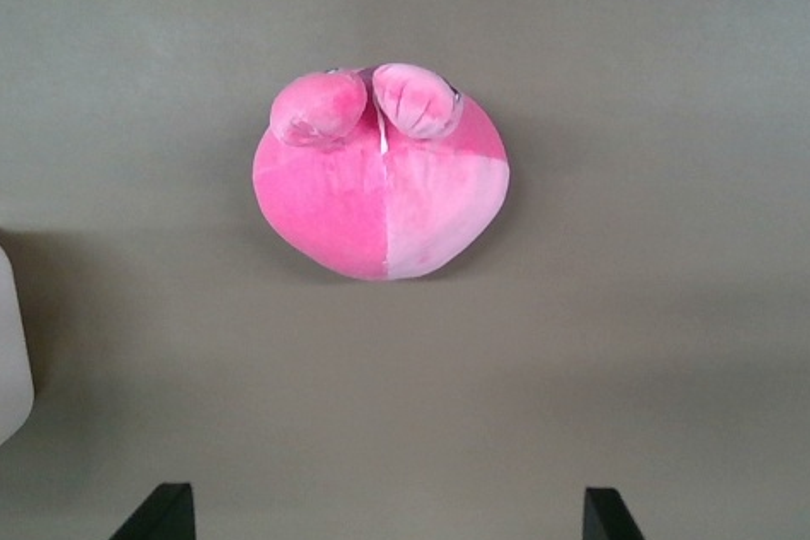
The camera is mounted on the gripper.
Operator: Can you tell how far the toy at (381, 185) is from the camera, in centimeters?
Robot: Around 41.7 cm
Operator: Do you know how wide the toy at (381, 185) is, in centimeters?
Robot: Around 18.5 cm
